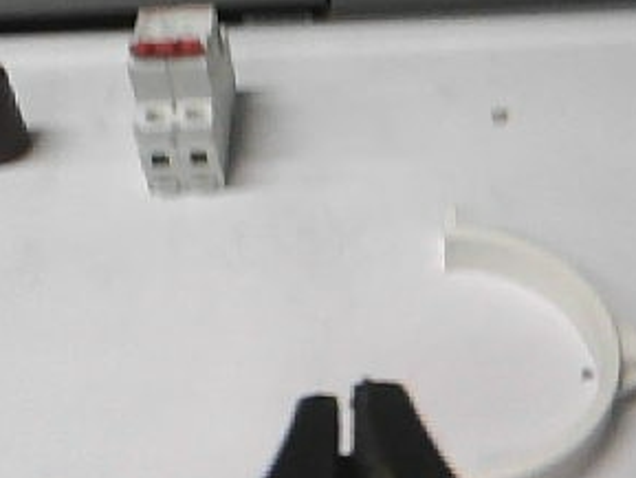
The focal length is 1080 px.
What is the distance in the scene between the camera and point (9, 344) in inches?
17.55

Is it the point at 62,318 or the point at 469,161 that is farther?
the point at 469,161

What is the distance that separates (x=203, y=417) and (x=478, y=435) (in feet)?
0.337

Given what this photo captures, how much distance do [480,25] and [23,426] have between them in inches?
12.40

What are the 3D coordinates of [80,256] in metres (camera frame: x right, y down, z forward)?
(-0.104, 0.007, 0.477)

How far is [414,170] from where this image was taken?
499 millimetres

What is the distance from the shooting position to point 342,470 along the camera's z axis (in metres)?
0.096

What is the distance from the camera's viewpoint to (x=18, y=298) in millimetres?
463

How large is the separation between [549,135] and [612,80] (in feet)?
0.179

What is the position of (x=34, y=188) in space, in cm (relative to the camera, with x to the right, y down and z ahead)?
(-13.3, -2.4, 51.1)

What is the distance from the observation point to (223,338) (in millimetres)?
439

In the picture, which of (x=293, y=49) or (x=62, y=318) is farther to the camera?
(x=293, y=49)

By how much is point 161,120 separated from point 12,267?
91 millimetres

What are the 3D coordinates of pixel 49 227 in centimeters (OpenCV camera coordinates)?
(-12.1, -0.5, 49.1)

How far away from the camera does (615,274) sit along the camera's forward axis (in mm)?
446

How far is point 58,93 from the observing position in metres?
0.562

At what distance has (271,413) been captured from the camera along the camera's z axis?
1.352 feet

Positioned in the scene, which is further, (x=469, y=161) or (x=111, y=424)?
(x=469, y=161)

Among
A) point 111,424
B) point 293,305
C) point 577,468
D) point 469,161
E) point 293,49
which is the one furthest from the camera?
point 293,49

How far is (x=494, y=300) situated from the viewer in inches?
17.37

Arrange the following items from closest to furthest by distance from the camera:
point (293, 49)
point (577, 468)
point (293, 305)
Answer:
1. point (577, 468)
2. point (293, 305)
3. point (293, 49)

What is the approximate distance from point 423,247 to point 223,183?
99mm

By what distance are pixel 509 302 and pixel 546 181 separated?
0.246ft
